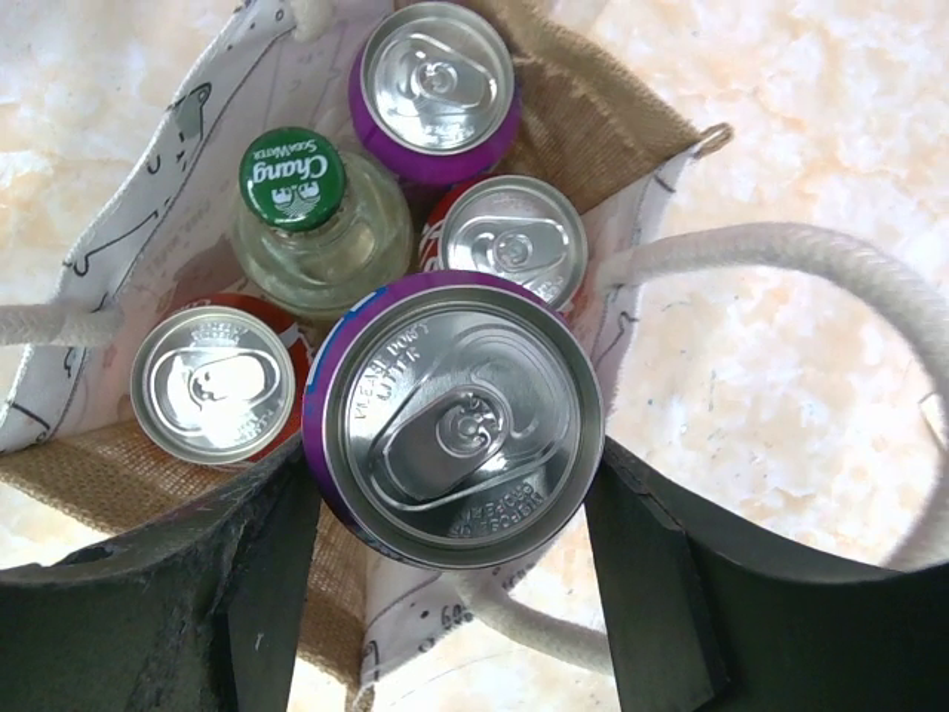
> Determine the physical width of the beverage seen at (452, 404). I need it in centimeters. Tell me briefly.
Close to 6.0 centimeters.
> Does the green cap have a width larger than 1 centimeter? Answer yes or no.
Yes
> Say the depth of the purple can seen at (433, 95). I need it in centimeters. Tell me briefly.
Around 20.4 centimeters.
